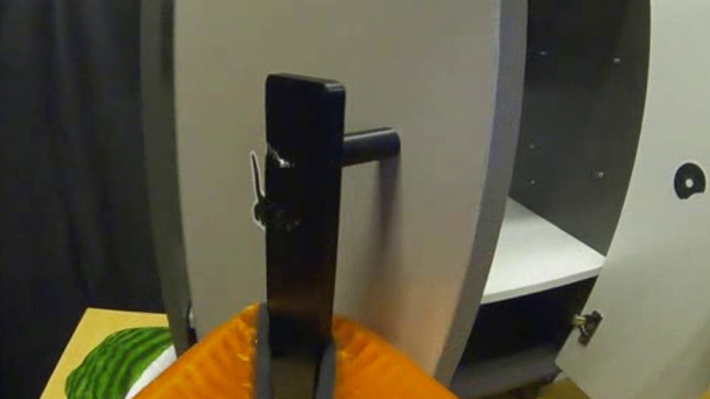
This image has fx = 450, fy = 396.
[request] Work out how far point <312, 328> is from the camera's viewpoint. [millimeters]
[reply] Its depth is about 119 millimeters.
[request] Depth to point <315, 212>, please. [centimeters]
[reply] It's roughly 10.5 centimeters from the lens.
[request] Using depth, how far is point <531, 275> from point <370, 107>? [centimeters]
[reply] Estimated: 43.6 centimeters.
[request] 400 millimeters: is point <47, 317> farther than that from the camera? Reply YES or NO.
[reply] YES
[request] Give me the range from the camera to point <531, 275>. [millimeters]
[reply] Depth: 482 millimeters.
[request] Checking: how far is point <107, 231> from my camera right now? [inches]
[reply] Around 32.7 inches.
